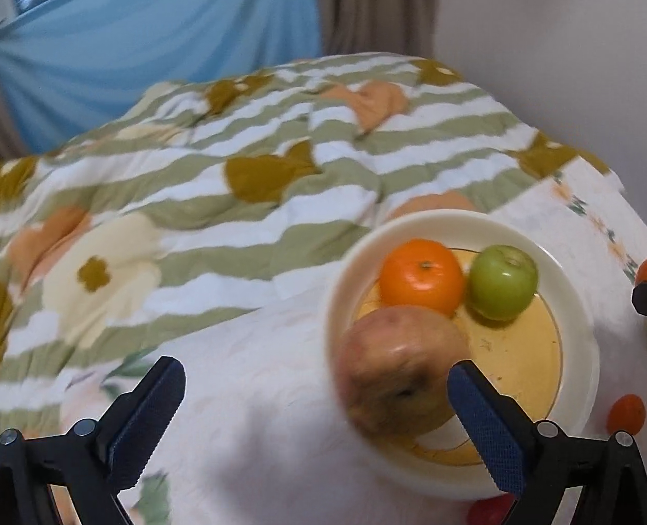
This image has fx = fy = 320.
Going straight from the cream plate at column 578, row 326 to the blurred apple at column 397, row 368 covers 16.2 centimetres.
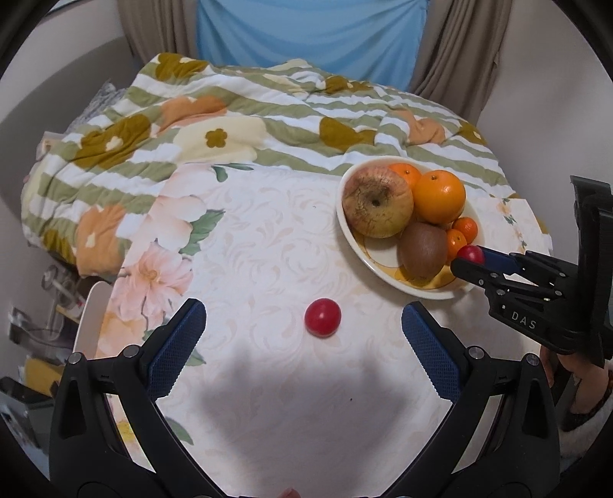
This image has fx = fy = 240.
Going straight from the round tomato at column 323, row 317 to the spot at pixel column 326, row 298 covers 1.9 centimetres.
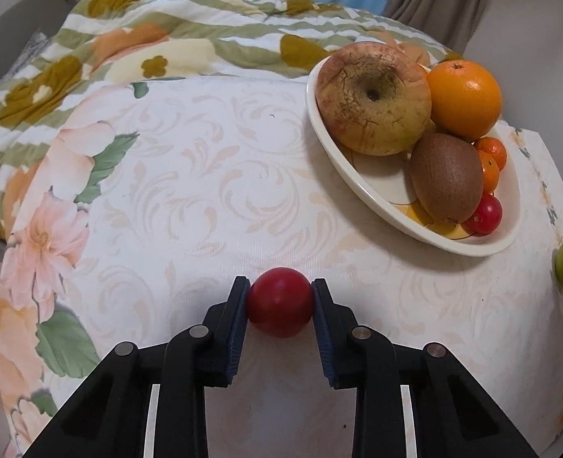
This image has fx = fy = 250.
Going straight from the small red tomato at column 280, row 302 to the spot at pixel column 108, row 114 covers 21.6 centimetres.
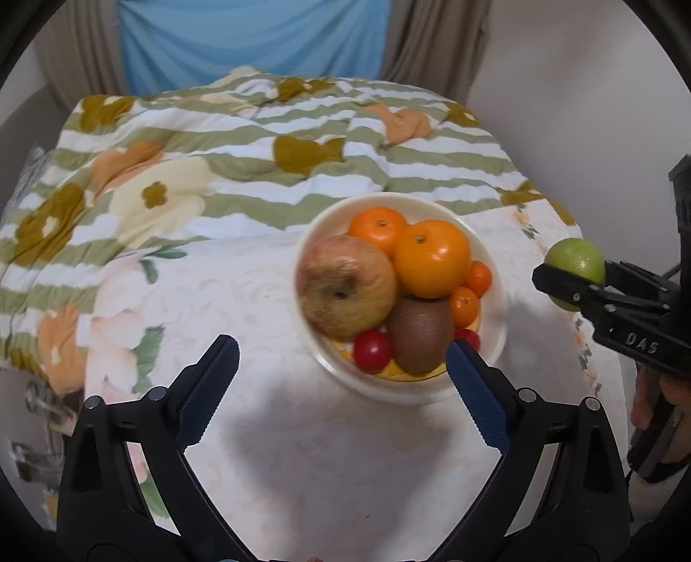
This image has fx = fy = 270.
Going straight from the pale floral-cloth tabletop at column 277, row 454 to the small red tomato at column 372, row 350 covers 11.1 centimetres.
